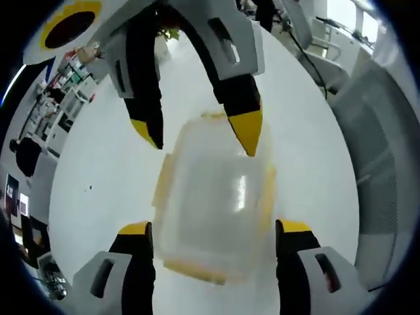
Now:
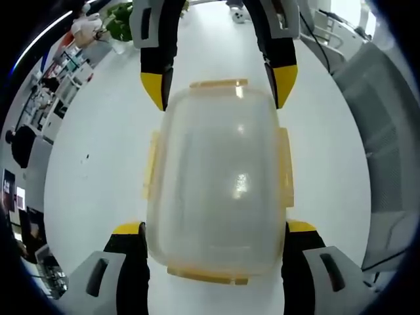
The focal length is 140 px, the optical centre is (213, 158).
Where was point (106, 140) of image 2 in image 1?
[107, 175]
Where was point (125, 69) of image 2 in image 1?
hidden
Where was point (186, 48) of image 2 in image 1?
[179, 78]
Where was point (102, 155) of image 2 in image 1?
[104, 189]
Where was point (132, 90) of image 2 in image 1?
[128, 125]
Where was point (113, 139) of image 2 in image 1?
[113, 175]
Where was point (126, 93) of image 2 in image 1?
[123, 127]
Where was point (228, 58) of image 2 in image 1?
hidden
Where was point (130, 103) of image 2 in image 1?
[126, 140]
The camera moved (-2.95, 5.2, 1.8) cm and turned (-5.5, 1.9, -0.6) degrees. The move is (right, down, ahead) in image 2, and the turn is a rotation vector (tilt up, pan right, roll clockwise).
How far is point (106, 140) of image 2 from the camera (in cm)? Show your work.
Match in image 1: (107, 175)
Lens distortion: too large to triangulate
Depth by eye: about 23.7 cm
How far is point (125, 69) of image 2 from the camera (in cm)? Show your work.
Match in image 1: hidden, so can't triangulate
Depth by eye: about 34.5 cm
